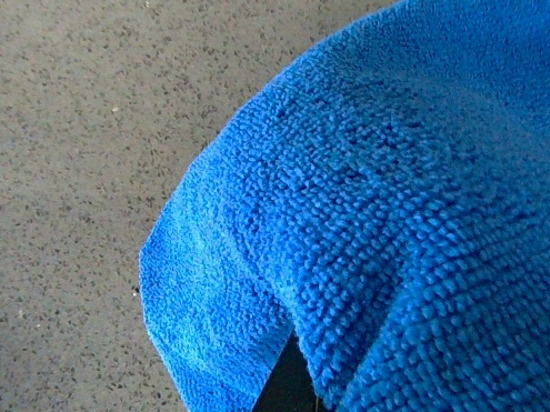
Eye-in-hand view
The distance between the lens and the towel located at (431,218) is 63 millimetres.
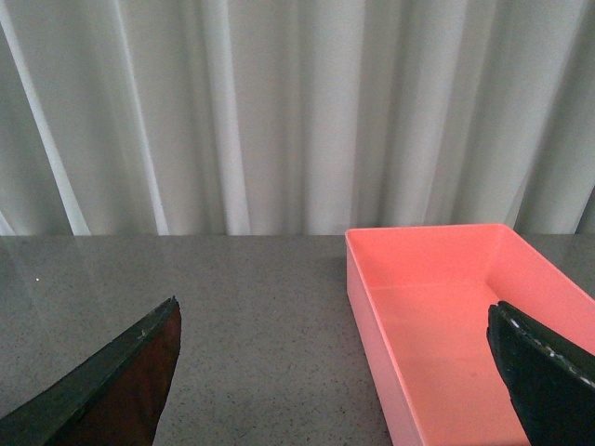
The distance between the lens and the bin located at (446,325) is 496 millimetres.
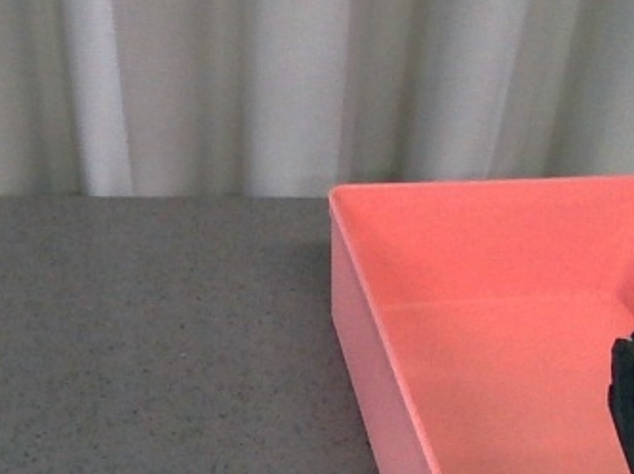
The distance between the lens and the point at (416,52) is 700 millimetres.
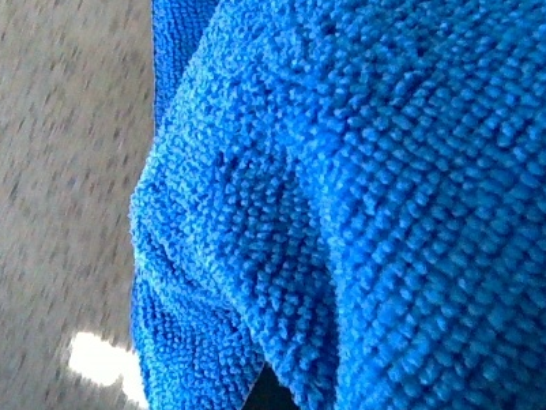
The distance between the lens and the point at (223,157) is 77 millimetres.
